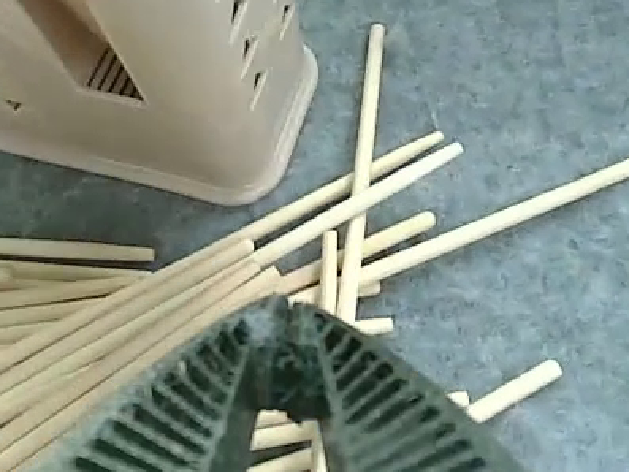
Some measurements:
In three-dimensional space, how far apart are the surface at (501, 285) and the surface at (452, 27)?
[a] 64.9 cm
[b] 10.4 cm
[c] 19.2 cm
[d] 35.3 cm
[b]
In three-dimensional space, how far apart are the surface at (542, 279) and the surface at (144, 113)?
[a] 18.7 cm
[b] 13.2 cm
[b]
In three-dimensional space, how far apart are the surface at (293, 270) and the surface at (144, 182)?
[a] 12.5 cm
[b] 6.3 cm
[b]
